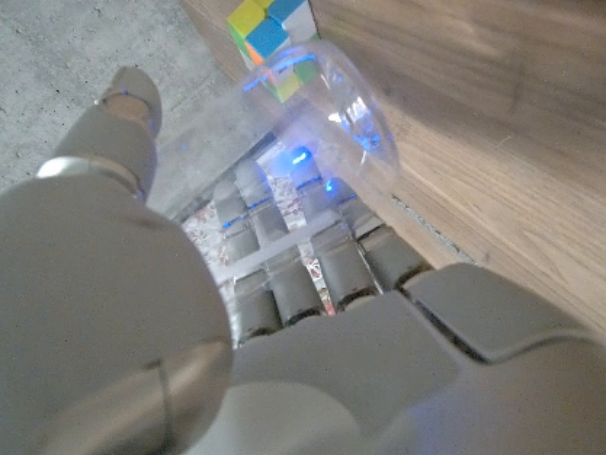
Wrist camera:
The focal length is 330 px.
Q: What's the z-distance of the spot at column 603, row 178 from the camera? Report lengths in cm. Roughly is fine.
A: 13 centimetres.
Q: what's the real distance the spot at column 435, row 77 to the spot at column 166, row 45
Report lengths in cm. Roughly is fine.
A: 76 centimetres.
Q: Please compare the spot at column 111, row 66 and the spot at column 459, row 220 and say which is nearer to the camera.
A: The spot at column 459, row 220.
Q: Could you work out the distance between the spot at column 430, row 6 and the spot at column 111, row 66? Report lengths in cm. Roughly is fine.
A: 78 centimetres.
